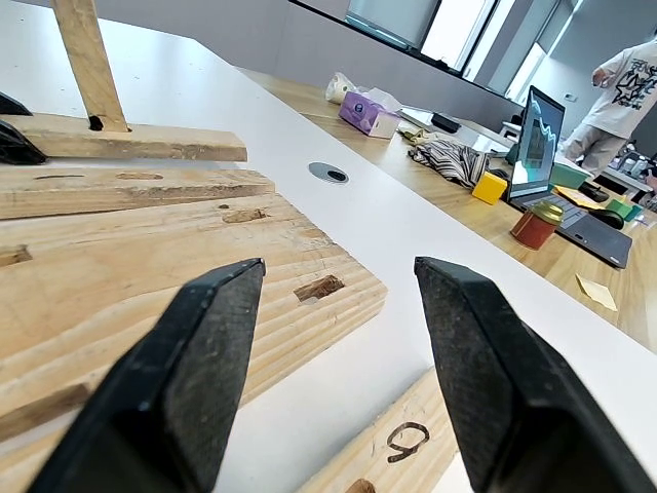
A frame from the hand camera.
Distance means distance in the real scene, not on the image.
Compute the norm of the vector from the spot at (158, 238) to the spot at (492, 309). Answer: Approximately 0.195 m.
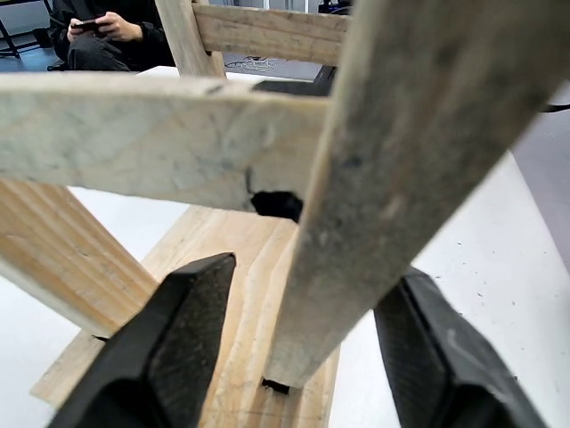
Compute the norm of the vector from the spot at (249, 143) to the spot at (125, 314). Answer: Approximately 0.138 m.
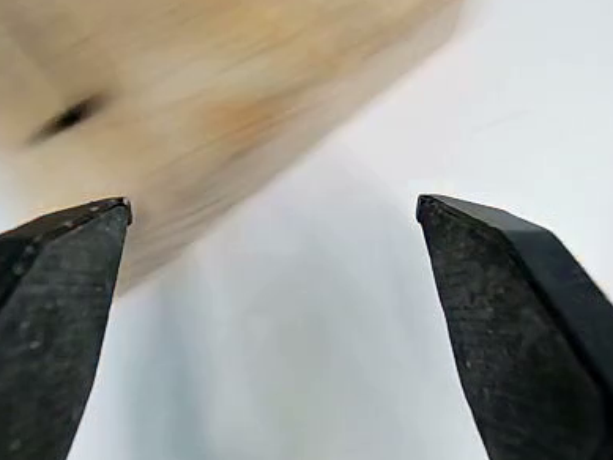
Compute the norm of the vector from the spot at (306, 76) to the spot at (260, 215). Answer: Approximately 0.040 m.
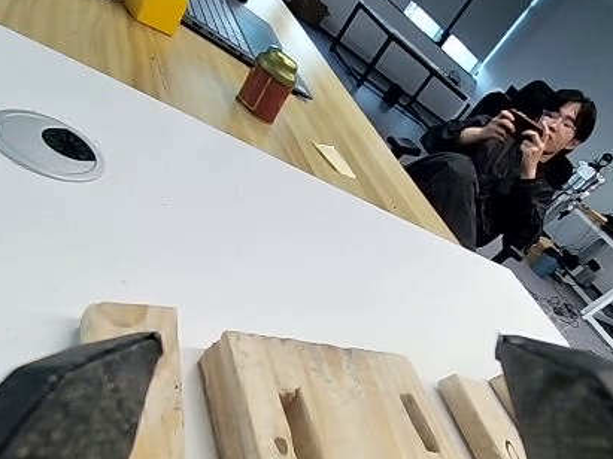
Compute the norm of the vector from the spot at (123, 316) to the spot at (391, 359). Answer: Approximately 0.162 m.
